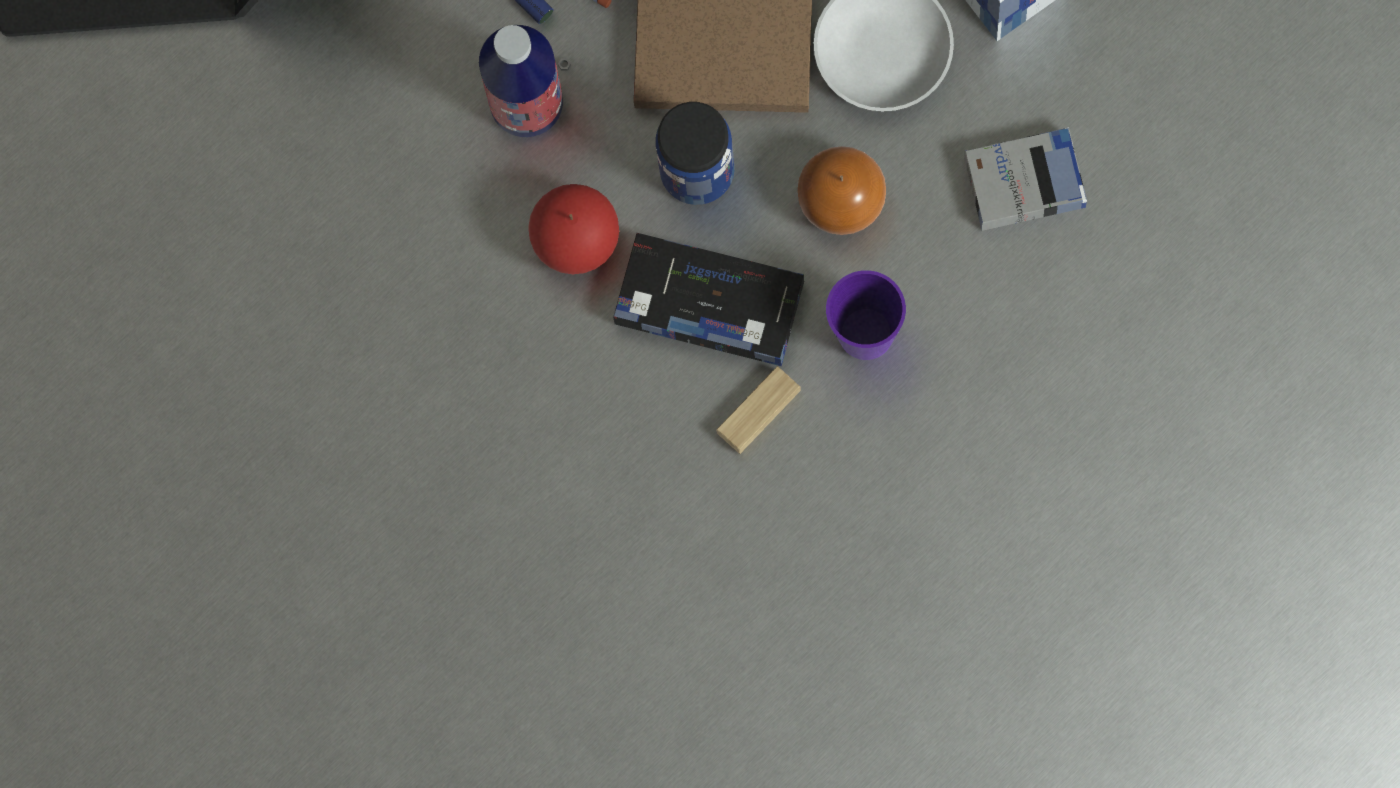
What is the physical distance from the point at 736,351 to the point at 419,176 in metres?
0.32

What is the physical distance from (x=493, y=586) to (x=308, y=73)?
483 millimetres

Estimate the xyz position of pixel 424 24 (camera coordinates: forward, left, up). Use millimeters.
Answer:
(4502, 240, 322)

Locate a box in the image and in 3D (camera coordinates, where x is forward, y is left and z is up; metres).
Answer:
[708,299], at (4.411, -0.007, 0.081)

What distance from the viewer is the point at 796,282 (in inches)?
173.68

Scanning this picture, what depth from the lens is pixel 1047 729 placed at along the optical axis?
171.21 inches

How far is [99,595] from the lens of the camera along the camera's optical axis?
173.26 inches

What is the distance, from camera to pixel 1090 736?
4346 millimetres

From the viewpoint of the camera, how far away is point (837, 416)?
14.480ft

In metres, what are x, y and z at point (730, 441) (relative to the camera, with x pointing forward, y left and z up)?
(4.394, -0.026, -0.040)

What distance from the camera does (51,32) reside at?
177.41 inches

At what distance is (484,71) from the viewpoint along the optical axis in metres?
4.35

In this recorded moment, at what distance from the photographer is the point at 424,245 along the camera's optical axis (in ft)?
14.63

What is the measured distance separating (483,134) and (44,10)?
0.40 m

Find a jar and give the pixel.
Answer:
(695,153)

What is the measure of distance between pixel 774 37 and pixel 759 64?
27 millimetres
